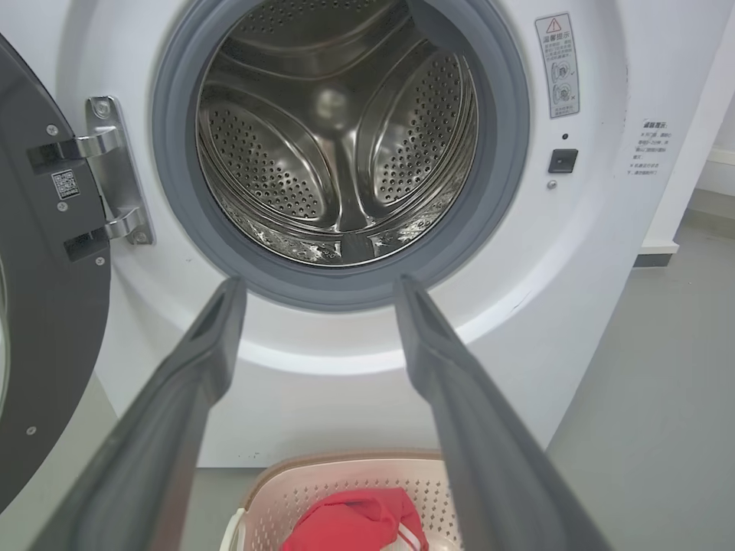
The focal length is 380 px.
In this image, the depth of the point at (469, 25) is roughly 293 millimetres.
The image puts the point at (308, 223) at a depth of 786 millimetres.
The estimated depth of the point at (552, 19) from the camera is 297 millimetres.
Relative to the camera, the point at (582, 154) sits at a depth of 358 millimetres.
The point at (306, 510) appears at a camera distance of 473 millimetres.
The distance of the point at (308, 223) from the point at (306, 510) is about 517 millimetres.
